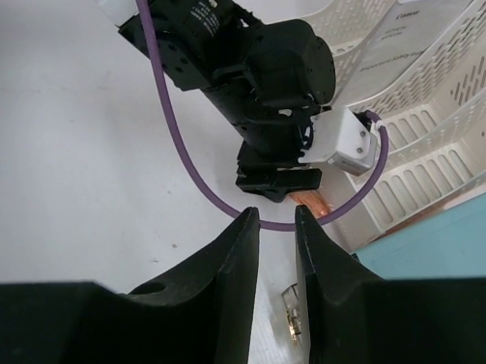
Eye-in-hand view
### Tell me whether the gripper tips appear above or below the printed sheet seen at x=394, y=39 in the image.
Below

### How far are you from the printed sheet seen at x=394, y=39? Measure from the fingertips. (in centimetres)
Approximately 30.4 centimetres

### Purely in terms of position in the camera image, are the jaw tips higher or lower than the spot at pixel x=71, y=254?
Higher

